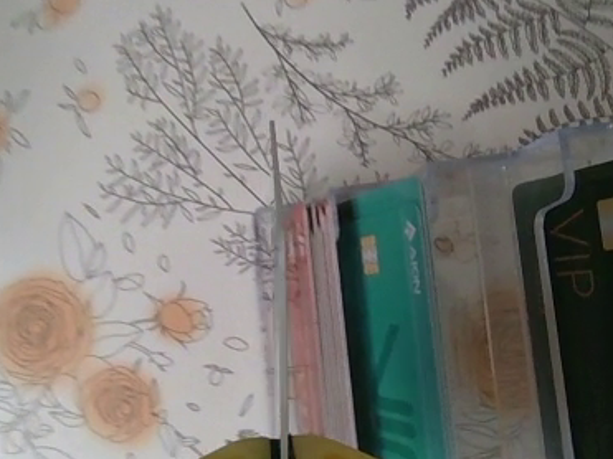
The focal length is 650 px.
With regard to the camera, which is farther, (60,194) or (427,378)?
(60,194)

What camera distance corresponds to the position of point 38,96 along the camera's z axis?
24.5cm

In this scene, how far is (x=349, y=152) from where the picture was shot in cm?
23.6

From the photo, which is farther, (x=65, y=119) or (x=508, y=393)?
(x=65, y=119)

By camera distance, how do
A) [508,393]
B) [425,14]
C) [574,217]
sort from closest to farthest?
[574,217]
[508,393]
[425,14]

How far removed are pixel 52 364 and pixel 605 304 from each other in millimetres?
187

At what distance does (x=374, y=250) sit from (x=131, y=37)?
136 mm

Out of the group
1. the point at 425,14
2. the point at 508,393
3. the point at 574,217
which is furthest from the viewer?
the point at 425,14

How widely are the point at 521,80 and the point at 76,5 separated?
17.1 cm

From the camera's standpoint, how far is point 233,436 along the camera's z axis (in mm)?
229

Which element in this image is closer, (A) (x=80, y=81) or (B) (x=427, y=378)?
(B) (x=427, y=378)

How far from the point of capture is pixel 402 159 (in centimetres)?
23.4

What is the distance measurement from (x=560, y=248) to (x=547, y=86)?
106mm

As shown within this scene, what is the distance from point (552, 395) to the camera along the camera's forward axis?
0.15m

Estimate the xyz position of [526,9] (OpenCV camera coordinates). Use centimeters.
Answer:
(8.0, -8.0, 23.7)

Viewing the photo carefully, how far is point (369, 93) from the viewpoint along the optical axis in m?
0.24

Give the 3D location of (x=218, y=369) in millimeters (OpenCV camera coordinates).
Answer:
(-32, 50, 231)

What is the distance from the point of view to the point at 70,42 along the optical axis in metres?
0.25

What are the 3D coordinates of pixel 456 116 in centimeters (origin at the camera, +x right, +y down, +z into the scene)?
(5.4, -4.1, 23.5)

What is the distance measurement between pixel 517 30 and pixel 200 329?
15.8 cm

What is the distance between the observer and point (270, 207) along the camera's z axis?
9.27 inches

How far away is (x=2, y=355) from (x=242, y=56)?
14.4cm

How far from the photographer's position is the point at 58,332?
23.6cm
